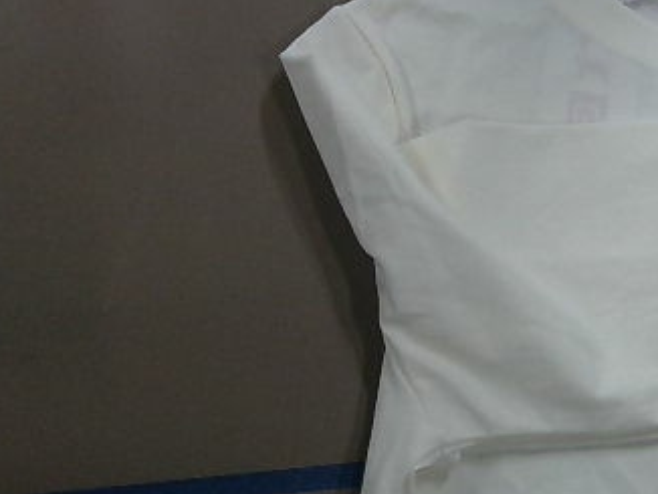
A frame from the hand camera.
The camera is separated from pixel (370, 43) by four hundred fifty-six millimetres.
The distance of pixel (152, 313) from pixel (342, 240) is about eighty-nine millimetres.
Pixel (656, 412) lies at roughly four hundred four millimetres from the camera.
